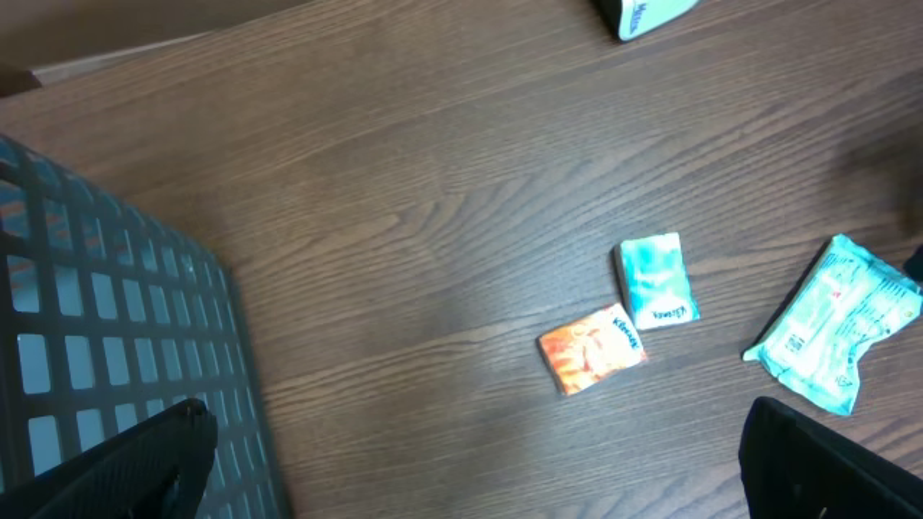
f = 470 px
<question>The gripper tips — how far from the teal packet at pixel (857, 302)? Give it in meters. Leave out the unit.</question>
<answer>0.418</answer>
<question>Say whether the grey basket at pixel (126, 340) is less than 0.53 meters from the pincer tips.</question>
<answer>yes</answer>
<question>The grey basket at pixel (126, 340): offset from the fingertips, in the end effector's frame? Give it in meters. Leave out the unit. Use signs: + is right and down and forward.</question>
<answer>-0.185, 0.080, 0.138</answer>
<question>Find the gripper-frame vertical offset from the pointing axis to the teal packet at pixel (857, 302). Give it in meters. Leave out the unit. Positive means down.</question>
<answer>0.120</answer>
